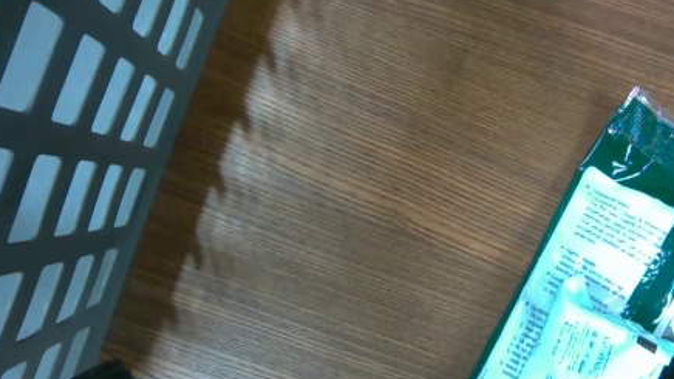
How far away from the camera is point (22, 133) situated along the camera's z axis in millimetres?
143

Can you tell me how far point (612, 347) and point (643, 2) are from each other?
7.28 inches

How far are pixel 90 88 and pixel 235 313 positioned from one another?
0.478ft

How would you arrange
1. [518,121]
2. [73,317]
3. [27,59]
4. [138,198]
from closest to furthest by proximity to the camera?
1. [27,59]
2. [73,317]
3. [138,198]
4. [518,121]

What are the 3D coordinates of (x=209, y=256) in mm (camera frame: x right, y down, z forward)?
(-67, 36, 277)

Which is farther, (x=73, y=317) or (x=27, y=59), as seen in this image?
(x=73, y=317)

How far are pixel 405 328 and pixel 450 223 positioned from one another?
6.1cm

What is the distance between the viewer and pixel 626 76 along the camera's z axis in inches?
10.09

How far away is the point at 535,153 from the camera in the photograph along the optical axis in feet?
0.851

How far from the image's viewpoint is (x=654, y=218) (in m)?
0.236

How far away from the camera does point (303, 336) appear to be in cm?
26.8

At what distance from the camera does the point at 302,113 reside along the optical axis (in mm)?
276

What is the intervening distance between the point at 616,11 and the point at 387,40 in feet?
0.413

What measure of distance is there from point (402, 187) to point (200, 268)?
11.6 centimetres

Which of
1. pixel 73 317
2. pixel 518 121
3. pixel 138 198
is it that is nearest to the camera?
pixel 73 317

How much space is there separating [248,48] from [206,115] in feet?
0.139

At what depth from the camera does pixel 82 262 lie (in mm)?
204

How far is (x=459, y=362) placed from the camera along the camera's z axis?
0.842 feet

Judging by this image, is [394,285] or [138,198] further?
[394,285]

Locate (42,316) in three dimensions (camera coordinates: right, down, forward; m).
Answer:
(-0.103, 0.045, 0.187)

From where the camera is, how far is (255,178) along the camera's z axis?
0.906 feet

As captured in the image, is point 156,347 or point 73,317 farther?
point 156,347

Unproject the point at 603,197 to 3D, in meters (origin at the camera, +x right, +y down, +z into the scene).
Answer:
(0.137, 0.004, 0.243)
